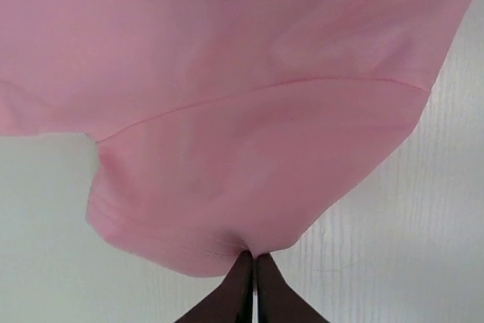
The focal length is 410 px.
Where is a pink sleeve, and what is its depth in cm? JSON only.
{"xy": [302, 66], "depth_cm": 19.9}
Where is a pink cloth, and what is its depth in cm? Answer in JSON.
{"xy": [240, 85], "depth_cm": 20.8}
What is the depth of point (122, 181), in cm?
23.6
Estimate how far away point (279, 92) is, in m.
0.204
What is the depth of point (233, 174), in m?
0.222
